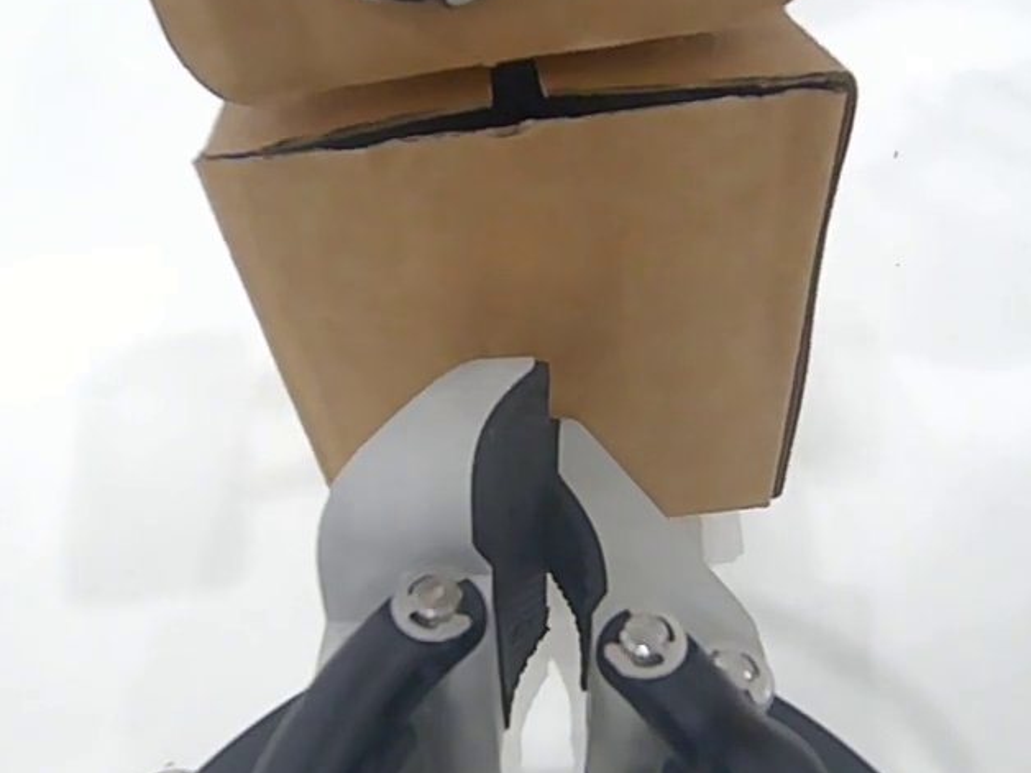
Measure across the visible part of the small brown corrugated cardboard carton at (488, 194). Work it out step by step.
Actual size ≈ 8.8 cm
Edges: (225, 239), (848, 133)
Size in the image = √((848 − 225)² + (239 − 133)²) = 632 px
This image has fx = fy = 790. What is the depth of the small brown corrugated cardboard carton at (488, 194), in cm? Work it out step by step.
Distance = focal length × actual size ÷ size in the image = 790 × 8.8 ÷ 632 = 11.0 cm
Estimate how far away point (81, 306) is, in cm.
20.9
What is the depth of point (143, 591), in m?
0.18
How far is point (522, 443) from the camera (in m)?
0.11
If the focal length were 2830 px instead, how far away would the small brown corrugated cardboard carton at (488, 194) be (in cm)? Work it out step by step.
Distance = focal length × actual size ÷ size in the image = 2830 × 8.8 ÷ 632 = 39.4 cm
